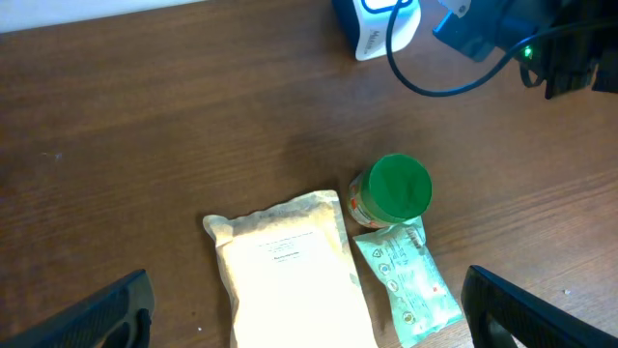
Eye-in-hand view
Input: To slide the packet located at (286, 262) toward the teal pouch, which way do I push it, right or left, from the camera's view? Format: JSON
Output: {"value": "right"}
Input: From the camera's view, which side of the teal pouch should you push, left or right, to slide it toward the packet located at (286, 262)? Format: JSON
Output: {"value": "right"}
